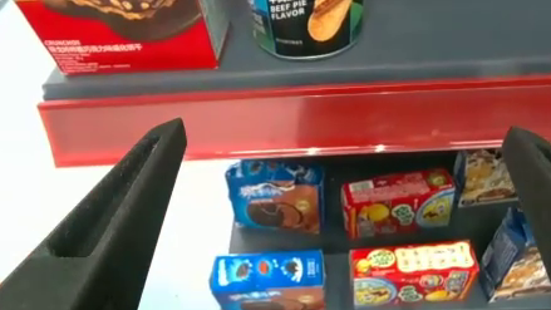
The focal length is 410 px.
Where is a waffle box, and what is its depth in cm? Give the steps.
Position in the image: (409, 274)
Opposite edges: (351, 279), (479, 269)
Size in pixels = √((479 − 351)² + (279 − 269)²) = 128 px
Real size ≈ 14.5 cm
Distance = focal length × real size / size in pixels = 410 × 14.5 / 128 = 46.4 cm
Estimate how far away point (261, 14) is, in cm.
21.3
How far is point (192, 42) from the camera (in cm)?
21.5
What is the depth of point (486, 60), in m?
0.217
